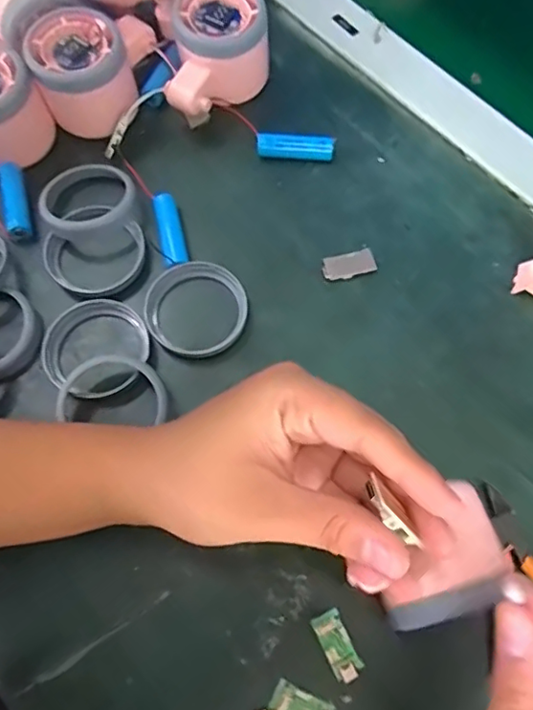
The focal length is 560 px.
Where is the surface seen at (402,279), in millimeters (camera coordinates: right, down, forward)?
(84, -46, 344)

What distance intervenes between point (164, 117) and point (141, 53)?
4.1cm

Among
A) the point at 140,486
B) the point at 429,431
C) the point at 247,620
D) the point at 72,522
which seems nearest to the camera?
the point at 140,486

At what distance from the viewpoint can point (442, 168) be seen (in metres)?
0.369

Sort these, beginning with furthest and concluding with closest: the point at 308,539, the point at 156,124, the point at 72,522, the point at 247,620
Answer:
the point at 156,124 > the point at 247,620 > the point at 72,522 > the point at 308,539

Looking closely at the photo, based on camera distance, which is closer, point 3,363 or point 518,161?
point 3,363

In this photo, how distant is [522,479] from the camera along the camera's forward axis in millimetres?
306

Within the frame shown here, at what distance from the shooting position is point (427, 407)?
320mm

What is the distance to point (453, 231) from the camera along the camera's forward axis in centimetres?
35.2

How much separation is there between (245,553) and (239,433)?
0.114 m

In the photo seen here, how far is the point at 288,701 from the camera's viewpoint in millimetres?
268

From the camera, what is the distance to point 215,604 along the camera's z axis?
28.9 centimetres

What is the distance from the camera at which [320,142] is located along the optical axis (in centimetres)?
36.5

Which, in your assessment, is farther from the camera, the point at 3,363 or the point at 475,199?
the point at 475,199

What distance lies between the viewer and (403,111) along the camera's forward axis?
1.275 feet

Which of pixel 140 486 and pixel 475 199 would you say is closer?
pixel 140 486

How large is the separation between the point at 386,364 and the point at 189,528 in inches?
6.29

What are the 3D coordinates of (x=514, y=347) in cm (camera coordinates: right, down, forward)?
(14.7, -0.4, 32.7)

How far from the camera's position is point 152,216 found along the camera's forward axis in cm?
35.4

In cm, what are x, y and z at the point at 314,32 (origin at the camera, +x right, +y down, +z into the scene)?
(3.5, -23.5, 41.1)

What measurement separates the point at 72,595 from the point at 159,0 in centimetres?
36.2

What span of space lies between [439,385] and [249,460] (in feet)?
0.524

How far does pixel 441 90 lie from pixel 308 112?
93 millimetres
